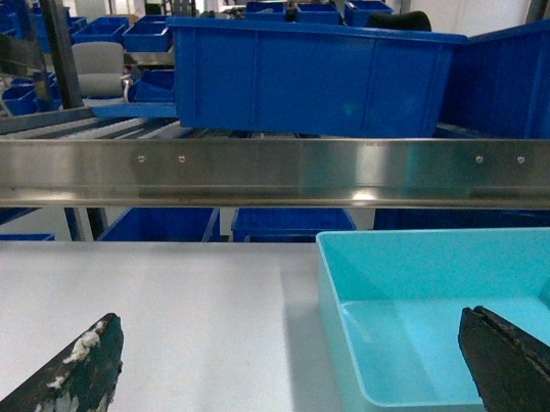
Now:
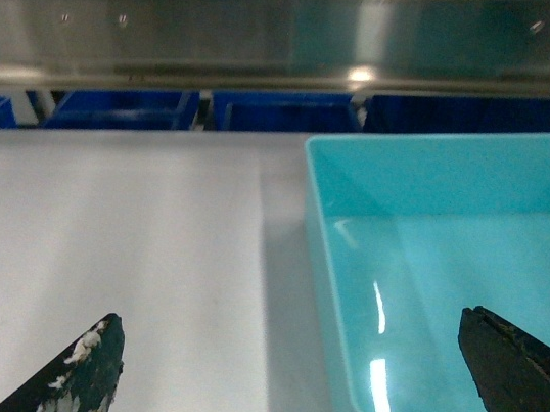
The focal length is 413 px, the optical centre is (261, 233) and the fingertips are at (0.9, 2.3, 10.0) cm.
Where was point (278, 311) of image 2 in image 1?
[301, 370]
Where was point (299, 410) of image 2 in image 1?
out of view
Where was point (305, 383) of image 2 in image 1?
out of view
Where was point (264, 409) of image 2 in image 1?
out of view
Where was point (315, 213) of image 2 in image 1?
[329, 289]
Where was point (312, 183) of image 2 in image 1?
[325, 266]
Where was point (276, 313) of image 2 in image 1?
[299, 372]
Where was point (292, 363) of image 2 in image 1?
[315, 409]
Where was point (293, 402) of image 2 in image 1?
out of view
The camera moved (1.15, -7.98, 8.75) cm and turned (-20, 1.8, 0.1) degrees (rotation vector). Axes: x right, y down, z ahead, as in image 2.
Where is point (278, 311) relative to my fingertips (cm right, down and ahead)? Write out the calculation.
Match in image 1: (301, 370)
Lens distortion: small
Corrected for the turn = (301, 370) rotated by (20, -1.8, -0.1) degrees = (286, 221)
Parallax in y = 221 - 311 = -90 px
Pixels from centre = 221 - 233 = -12 px
Depth = (focal length * move down - pixels from centre * move ahead) / parallax = (413 * (-7.98) - (-12) * 8.75) / (-90) = (-3295.74 - (-105)) / (-90) = -3190.74 / (-90) = 35.5 cm
Right of the camera = (x - centre x) * depth / focal length = (278 - 261) * 35.5 / 413 = 1.5 cm
Down from the camera = (y - centre y) * depth / focal length = (311 - 233) * 35.5 / 413 = 6.7 cm
Offset = (right, down, depth) - fingertips = (1.5, 6.7, 35.5) - (0.9, 2.3, 10.0) = (0.6, 4.4, 25.5) cm
Between the fingers? no
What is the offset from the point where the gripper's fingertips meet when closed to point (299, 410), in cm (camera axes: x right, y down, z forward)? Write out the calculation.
Match in image 1: out of view, so can't triangulate
Depth by eye ~ 30.1 cm
Right of the camera = (x - centre x) * depth / focal length = (299 - 261) * 30.1 / 413 = 2.8 cm
Down from the camera = (y - centre y) * depth / focal length = (410 - 233) * 30.1 / 413 = 12.9 cm
Offset = (right, down, depth) - fingertips = (2.8, 12.9, 30.1) - (0.9, 2.3, 10.0) = (1.9, 10.6, 20.1) cm
Between the fingers? no
